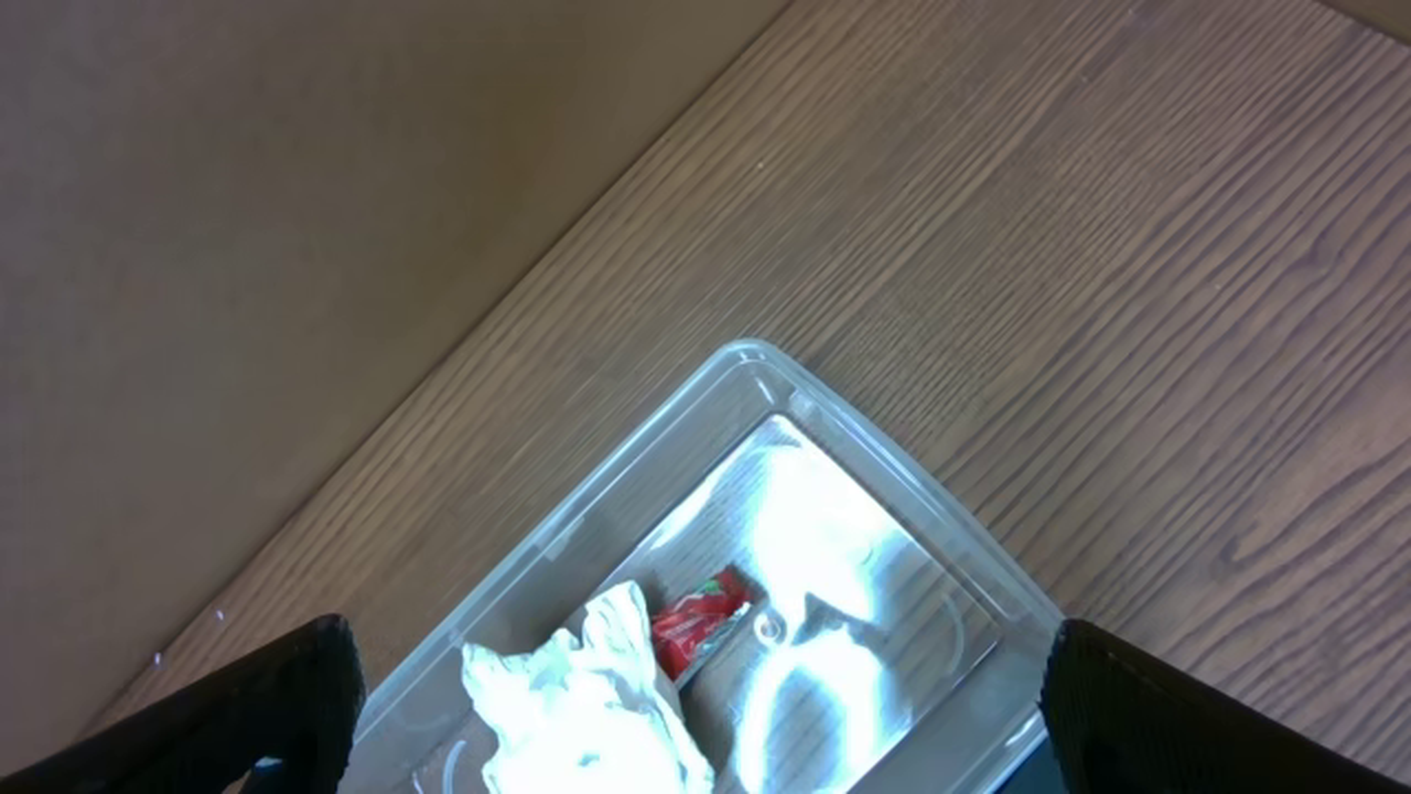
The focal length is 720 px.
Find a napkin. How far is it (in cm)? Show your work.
Pixel: (585, 695)
Edge pixels: (490, 757), (669, 687)
Size in pixels = √((669 - 490)² + (757 - 687)²) = 192 px
Physical size ≈ 9.5 cm
Distance from the camera = focal length × physical size / size in pixels = 720 × 9.5 / 192 = 35.6 cm
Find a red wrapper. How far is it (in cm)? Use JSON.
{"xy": [699, 618], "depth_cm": 35.7}
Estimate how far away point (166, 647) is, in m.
0.456
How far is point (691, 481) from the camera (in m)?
0.388
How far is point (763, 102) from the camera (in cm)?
43.7
